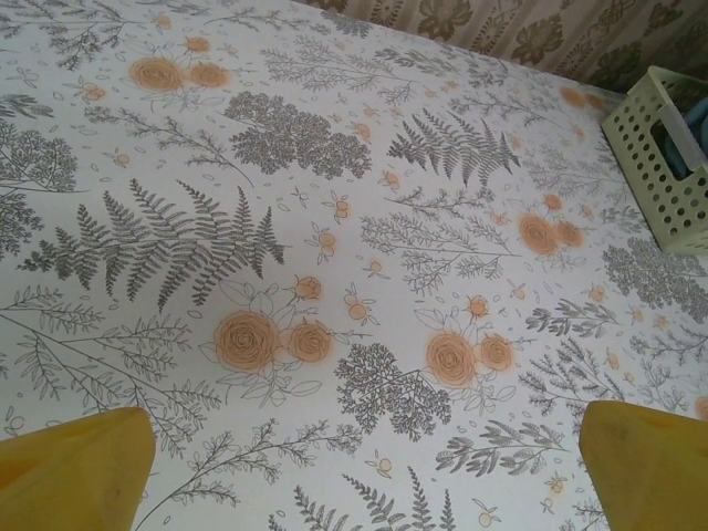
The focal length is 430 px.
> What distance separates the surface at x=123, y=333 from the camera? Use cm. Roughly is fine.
25 cm.
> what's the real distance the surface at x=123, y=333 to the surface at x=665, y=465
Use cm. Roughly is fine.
26 cm.
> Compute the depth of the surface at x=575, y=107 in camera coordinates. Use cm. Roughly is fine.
55 cm.
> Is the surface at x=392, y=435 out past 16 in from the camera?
Nope.
